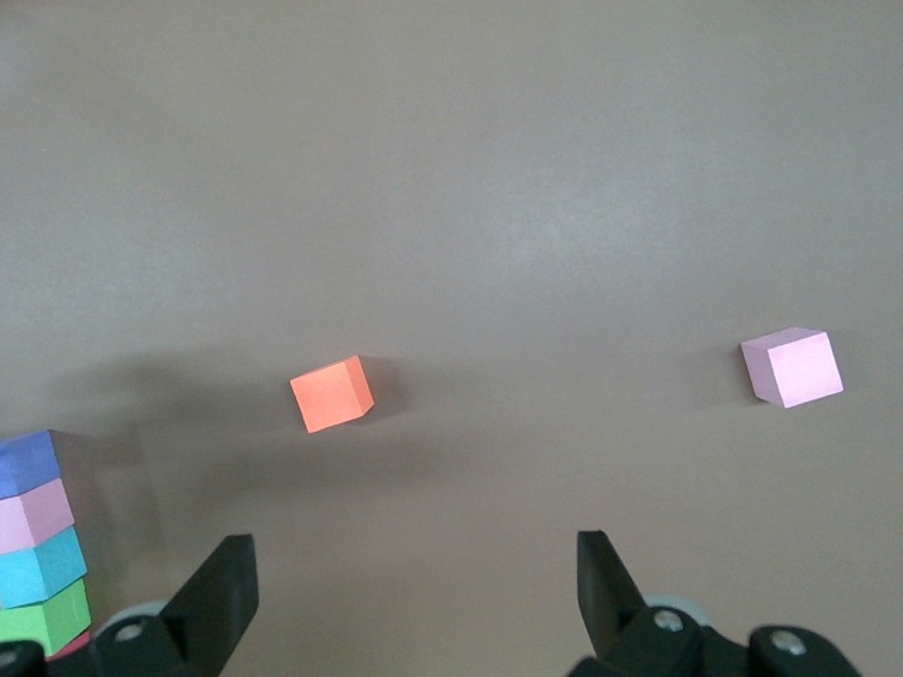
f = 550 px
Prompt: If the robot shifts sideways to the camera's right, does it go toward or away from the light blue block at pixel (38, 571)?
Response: away from

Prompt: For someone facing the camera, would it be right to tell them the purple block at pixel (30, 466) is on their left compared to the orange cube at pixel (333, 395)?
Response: no

